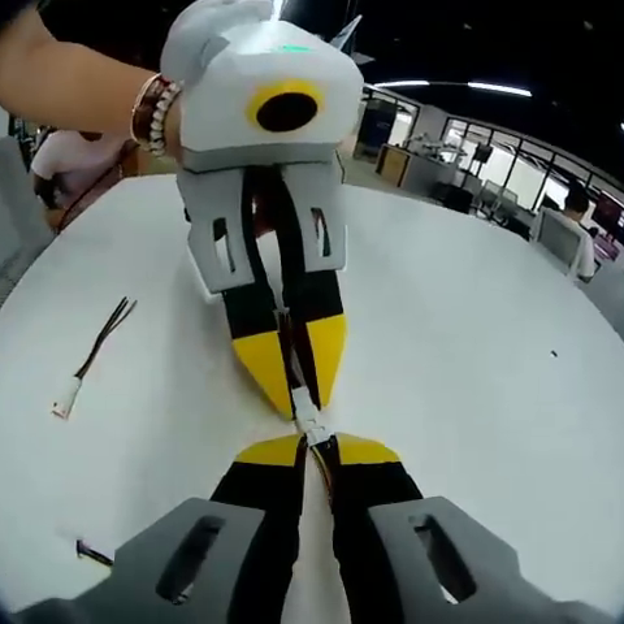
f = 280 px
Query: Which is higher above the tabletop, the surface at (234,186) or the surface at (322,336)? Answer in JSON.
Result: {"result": "surface at (234,186)"}
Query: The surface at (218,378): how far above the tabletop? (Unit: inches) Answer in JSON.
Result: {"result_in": 0.0}
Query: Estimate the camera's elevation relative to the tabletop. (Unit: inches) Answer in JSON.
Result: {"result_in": 5.1}
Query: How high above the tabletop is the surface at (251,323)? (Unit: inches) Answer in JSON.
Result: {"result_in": 1.8}
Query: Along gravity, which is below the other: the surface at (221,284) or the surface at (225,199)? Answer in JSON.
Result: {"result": "surface at (221,284)"}
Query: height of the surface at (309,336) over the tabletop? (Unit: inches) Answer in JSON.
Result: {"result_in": 1.6}
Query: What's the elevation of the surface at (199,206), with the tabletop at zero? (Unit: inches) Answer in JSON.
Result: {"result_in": 3.4}
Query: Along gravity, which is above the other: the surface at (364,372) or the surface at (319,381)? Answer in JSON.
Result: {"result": "surface at (319,381)"}
